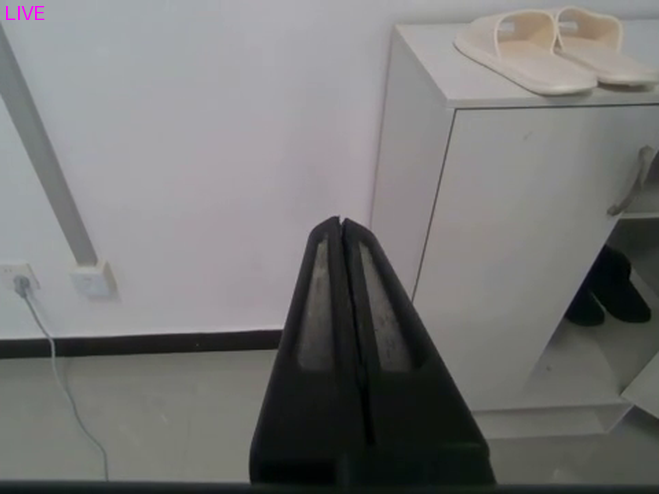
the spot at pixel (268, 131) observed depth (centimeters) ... 68.2
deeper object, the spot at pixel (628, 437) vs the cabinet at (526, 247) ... spot at pixel (628, 437)
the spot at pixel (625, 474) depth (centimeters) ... 89.2
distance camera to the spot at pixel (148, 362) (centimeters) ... 94.7
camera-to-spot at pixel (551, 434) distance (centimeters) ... 94.2
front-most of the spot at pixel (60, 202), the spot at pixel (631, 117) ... spot at pixel (631, 117)
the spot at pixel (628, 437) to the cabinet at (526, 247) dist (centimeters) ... 68.4
